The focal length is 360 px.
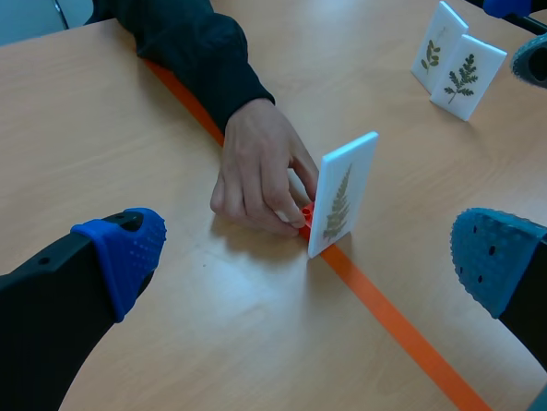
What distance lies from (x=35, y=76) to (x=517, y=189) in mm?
583

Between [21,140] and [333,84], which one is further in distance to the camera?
[333,84]

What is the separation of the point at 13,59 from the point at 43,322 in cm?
53.9

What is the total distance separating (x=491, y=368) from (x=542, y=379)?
3.9 centimetres

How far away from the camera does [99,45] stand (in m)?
0.499

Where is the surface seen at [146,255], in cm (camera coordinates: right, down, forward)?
(-3.5, 1.4, 10.0)

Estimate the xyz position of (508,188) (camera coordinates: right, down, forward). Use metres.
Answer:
(0.254, -0.018, 0.384)

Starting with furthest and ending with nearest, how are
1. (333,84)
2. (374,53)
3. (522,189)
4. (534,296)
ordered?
(374,53) → (333,84) → (522,189) → (534,296)

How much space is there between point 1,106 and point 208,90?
25.0 centimetres

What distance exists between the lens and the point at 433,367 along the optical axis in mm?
275

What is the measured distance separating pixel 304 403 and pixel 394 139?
297mm

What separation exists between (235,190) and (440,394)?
22.7cm

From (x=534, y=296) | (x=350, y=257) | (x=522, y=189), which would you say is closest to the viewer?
(x=534, y=296)

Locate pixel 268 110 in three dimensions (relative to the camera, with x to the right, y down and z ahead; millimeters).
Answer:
(-4, -90, 344)

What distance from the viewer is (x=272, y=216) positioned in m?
0.318

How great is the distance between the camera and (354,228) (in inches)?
13.61

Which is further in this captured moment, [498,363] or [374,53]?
[374,53]

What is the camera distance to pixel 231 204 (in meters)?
0.316

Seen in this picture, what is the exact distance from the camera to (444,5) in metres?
0.434

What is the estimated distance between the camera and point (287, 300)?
30.1cm

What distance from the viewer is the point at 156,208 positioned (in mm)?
349

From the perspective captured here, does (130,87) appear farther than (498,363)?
Yes

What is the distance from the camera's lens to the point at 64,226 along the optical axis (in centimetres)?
33.2
